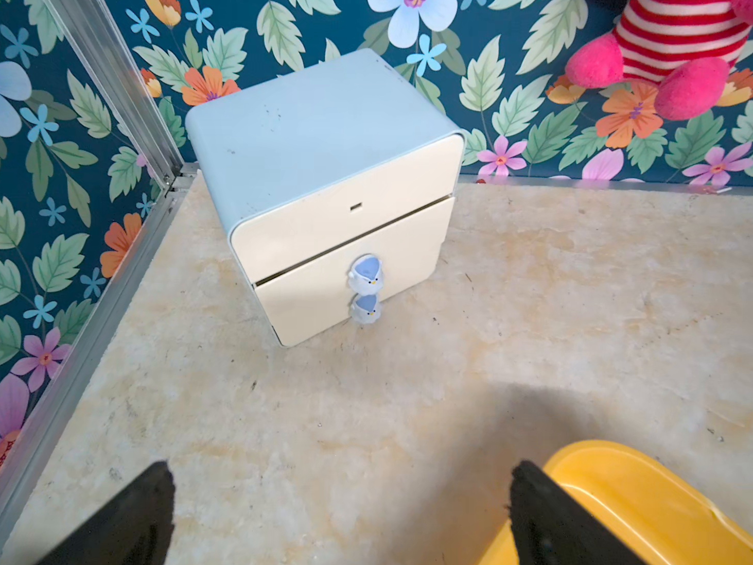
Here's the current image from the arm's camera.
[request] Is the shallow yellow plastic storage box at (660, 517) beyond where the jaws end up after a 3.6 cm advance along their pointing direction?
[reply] Yes
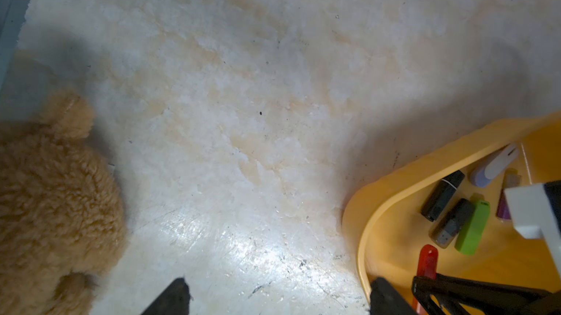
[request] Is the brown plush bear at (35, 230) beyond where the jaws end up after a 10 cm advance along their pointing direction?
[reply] No
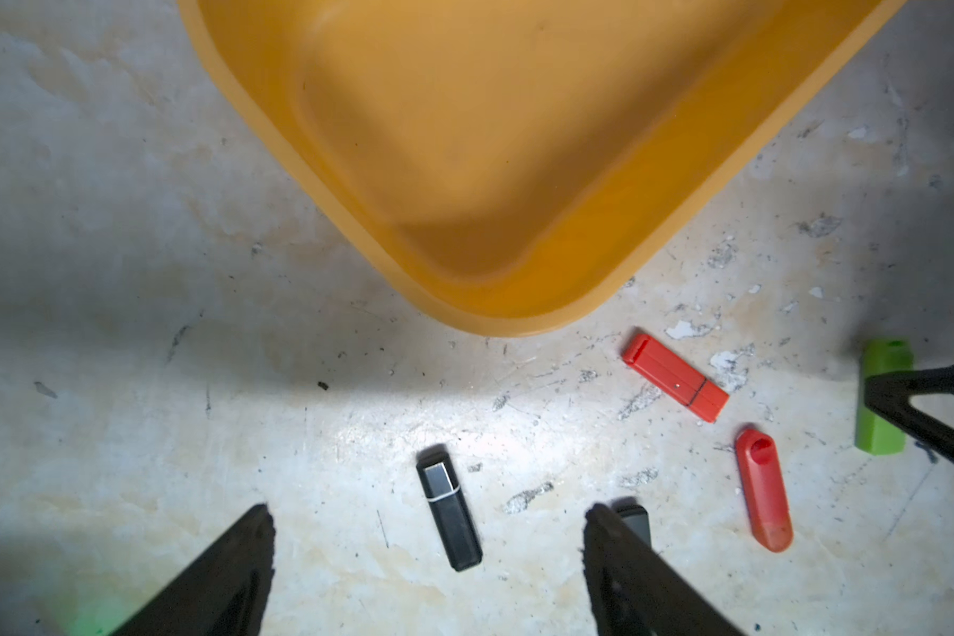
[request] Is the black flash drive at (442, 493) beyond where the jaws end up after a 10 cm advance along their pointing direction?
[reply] No
